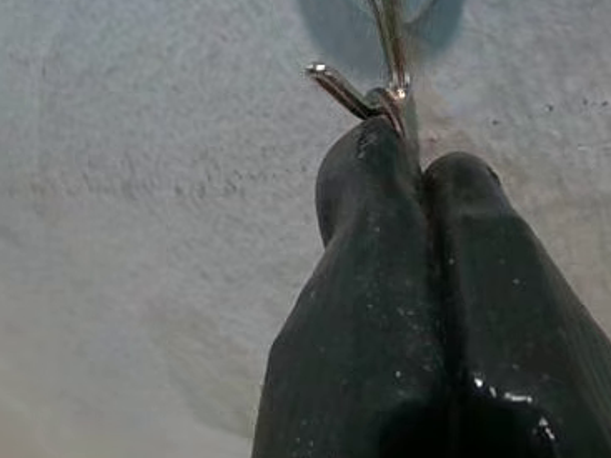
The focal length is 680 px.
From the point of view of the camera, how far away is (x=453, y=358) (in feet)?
0.200

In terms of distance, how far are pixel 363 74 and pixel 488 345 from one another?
68 millimetres

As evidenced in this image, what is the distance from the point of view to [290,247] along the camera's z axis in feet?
0.516

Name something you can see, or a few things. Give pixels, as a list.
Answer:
- wire hook (392, 50)

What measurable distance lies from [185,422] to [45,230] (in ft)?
0.259

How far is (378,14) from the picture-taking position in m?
0.106

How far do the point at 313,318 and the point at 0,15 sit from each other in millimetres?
159

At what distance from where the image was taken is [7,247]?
26.0 centimetres

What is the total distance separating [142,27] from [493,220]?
9.7cm

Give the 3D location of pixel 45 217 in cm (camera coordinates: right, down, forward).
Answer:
(-8.2, -0.4, 22.8)

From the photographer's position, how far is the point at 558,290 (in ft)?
0.246

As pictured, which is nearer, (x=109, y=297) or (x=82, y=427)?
(x=109, y=297)

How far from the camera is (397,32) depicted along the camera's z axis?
0.107 m

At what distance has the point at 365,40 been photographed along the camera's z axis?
11.3 centimetres

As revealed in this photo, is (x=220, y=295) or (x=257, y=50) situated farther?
(x=220, y=295)

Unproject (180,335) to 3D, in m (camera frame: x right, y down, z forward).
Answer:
(-0.036, 0.031, 0.212)

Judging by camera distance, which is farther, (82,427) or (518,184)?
(82,427)

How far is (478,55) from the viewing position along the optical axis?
101mm
